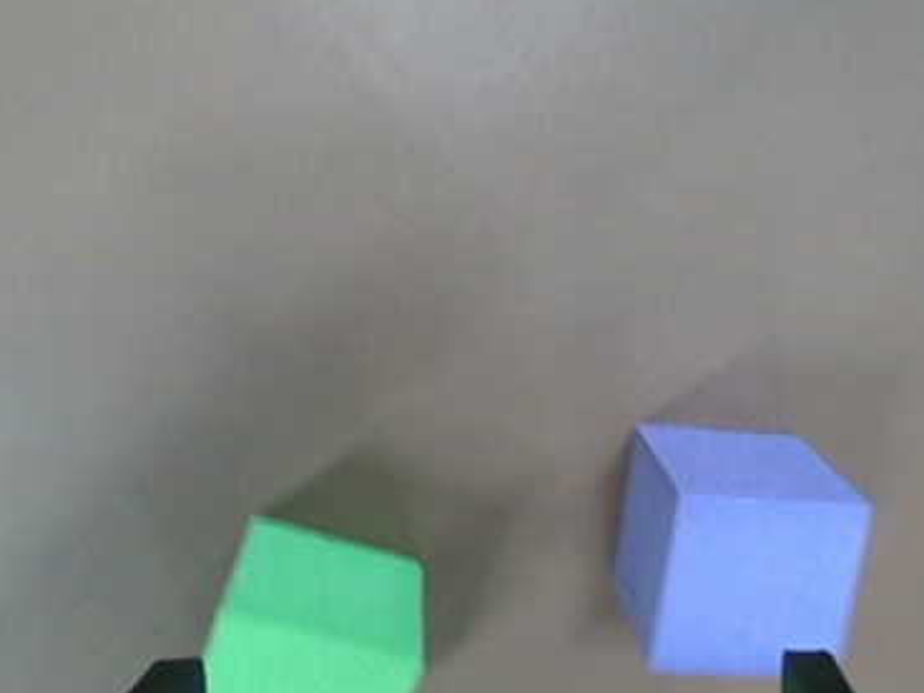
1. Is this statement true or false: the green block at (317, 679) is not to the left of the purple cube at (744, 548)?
false
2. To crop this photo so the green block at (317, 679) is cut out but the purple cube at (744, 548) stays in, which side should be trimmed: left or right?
left
